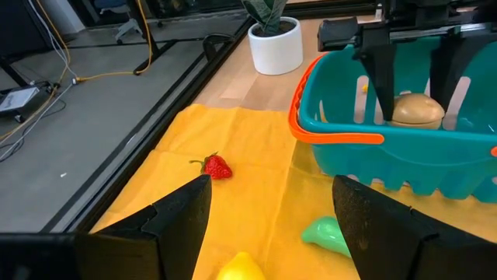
What's the planar correction from the current tool axis to the green pea pod? Reply in plain English.
Answer: Roughly 5.4 centimetres right and 9.6 centimetres down.
Please tell me the depth of the teal basket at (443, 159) as seen from the camera. Reply in plain English.
Answer: I'd estimate 18.5 centimetres.
How far in front of the end effector tip, along its axis, is the green pea pod? Reply in plain English.
Answer: That'd be 8.3 centimetres.
How much reach is still needed along the approach axis to get level with the small strawberry? Reply in plain English.
Answer: Around 18.1 centimetres to go.
how much left or right till im lined up with the teal basket
Reply in plain English.
Answer: Best guess: 13.2 centimetres right.
what's the side-to-side gap from the fingers to the small strawberry
Reply in plain English.
Answer: Probably 5.4 centimetres left.
